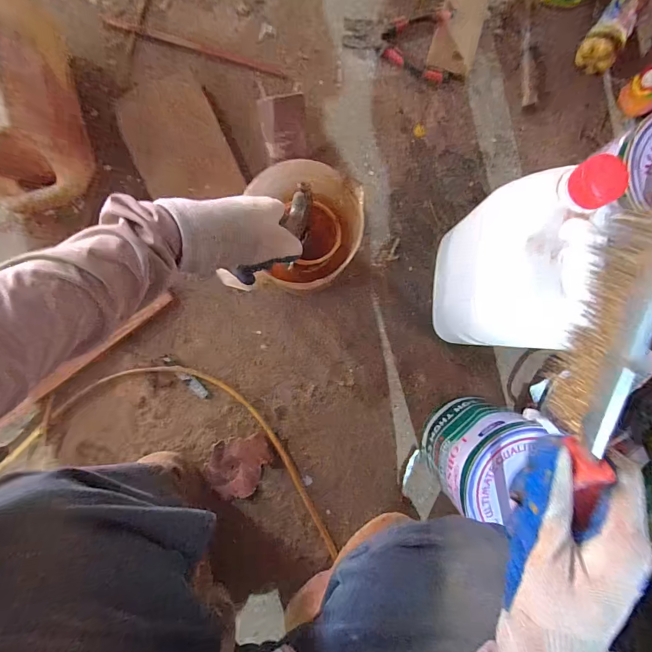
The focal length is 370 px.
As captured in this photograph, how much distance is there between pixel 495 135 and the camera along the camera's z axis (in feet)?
2.048

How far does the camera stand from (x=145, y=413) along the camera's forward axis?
62.1 centimetres

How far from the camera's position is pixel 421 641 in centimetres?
27.5

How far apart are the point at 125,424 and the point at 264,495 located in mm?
257

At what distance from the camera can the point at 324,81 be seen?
620 mm

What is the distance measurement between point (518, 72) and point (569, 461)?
67.0 centimetres

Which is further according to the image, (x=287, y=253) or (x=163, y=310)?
(x=163, y=310)

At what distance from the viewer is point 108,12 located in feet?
2.006

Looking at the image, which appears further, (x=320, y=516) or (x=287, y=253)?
(x=320, y=516)

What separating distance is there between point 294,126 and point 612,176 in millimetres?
434

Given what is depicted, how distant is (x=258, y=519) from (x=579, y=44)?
934mm

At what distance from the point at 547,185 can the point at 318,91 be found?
43.0 cm

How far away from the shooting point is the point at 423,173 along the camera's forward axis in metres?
0.619

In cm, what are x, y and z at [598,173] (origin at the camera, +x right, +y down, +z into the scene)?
(23.7, -13.2, 31.8)

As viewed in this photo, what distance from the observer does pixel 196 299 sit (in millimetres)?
617

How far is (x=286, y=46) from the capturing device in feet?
2.024

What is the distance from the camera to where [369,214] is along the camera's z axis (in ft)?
2.045

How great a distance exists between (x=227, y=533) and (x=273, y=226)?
560 millimetres

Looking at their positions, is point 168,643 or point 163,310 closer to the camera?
point 168,643

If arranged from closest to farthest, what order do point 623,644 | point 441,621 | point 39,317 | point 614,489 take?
point 614,489
point 39,317
point 441,621
point 623,644

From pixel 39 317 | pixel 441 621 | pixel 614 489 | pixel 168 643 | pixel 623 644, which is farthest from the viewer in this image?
pixel 623 644

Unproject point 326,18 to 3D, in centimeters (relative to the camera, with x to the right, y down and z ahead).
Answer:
(0.1, -50.1, 61.8)

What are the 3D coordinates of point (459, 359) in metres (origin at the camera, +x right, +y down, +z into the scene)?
(0.222, 0.057, 0.608)
